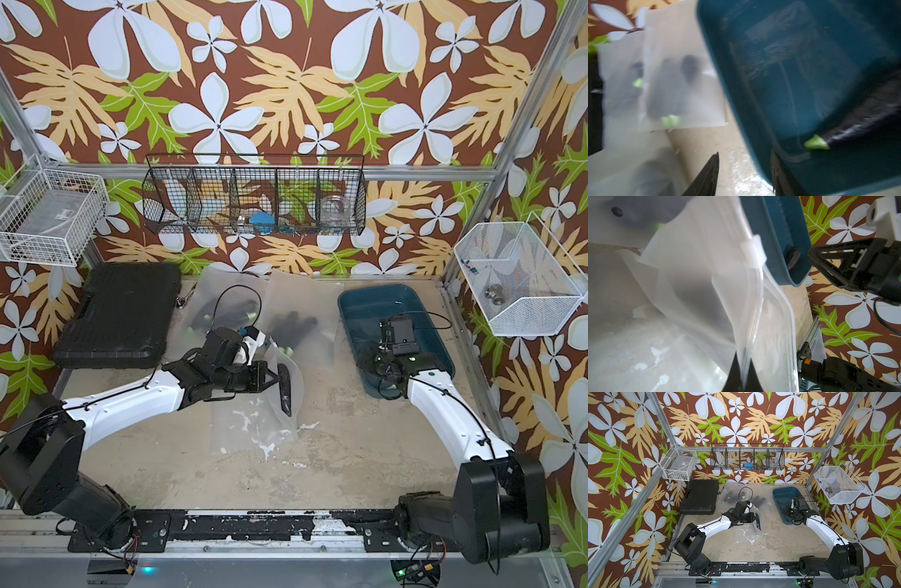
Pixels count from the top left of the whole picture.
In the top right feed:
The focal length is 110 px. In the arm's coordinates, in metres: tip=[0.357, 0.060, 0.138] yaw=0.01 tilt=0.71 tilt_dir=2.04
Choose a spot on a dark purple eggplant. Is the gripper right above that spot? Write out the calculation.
Dark purple eggplant: at (862, 117)
Going straight down, the gripper lands at: (765, 138)
Gap right in the picture ≈ 0.126 m
Gap up in the picture ≈ 0.035 m
Picture right, in the arm's axes = (cos(yaw), sin(yaw)) = (cos(0.01), sin(0.01)) = (1.000, 0.010)
Picture up, in the arm's axes = (-sin(yaw), cos(yaw)) = (-0.010, 1.000)
Move = gap right * picture right + gap up * picture up = 0.126 * (1.000, 0.010) + 0.035 * (-0.010, 1.000) = (0.126, 0.036) m
Goal = tip + move = (0.357, 0.060) + (0.126, 0.036) = (0.483, 0.096) m
Length of the move = sqrt(0.126^2 + 0.036^2) = 0.131 m
Lined up (within 0.02 m)? 0.131 >= 0.02, so no
